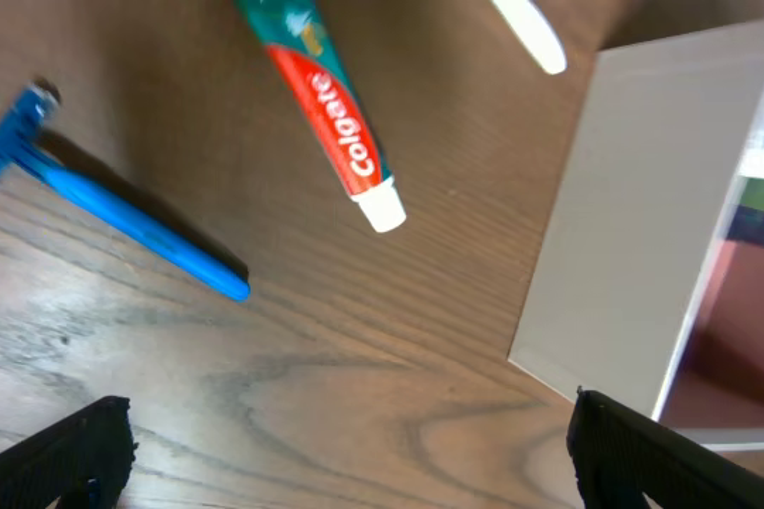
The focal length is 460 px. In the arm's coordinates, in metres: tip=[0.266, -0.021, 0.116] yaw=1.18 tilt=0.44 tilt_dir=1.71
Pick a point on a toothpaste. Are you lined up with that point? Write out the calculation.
Toothpaste: pixel (358, 156)
Where the gripper would land: (235, 268)
Offset right in the picture ≈ 0.052 m
Offset up in the picture ≈ 0.050 m
Picture right, in the arm's axes = (cos(yaw), sin(yaw)) = (cos(1.18), sin(1.18)) = (0.381, 0.925)
Picture up, in the arm's axes = (-sin(yaw), cos(yaw)) = (-0.925, 0.381)
Move = offset right × picture right + offset up × picture up = 0.052 × (0.381, 0.925) + 0.050 × (-0.925, 0.381) = (-0.026, 0.067) m
Goal = tip + move = (0.266, -0.021) + (-0.026, 0.067) = (0.240, 0.046) m
Length of the move = √((-0.026)² + 0.067²) = 0.072 m
Lined up (within 0.02 m)? 0.072 ≥ 0.02, so no
